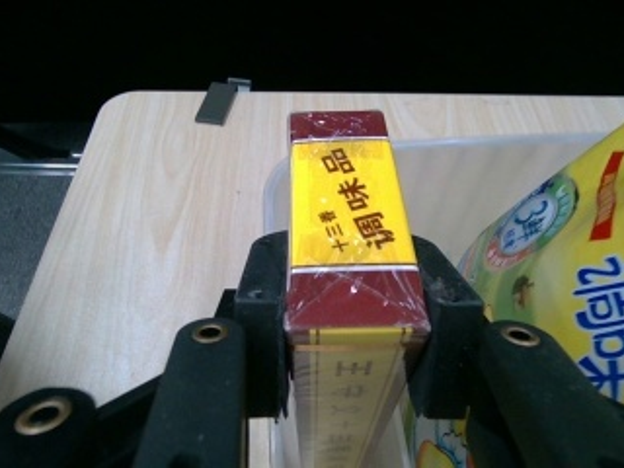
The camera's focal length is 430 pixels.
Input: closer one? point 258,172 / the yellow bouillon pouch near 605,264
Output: yellow bouillon pouch near 605,264
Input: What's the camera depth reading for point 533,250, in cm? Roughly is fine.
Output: 14
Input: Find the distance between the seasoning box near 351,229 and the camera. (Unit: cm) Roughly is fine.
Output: 8
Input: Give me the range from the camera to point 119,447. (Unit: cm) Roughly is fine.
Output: 6
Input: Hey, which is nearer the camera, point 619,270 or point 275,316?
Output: point 275,316
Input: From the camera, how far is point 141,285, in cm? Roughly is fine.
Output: 23
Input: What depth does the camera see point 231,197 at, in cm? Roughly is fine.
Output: 27
